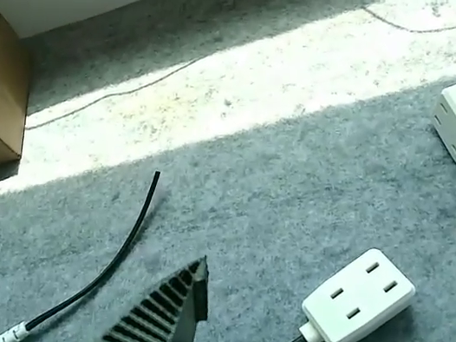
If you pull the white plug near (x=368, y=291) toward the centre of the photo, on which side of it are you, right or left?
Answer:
left
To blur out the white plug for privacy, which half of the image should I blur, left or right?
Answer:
right
